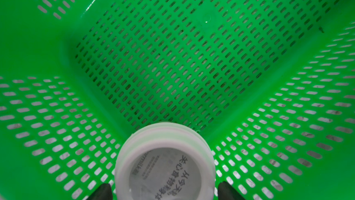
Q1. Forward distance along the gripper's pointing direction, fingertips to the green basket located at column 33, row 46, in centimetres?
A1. 7.9 centimeters

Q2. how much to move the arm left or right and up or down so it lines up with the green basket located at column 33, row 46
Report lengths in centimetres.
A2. left 12.3 centimeters, then up 8.0 centimeters

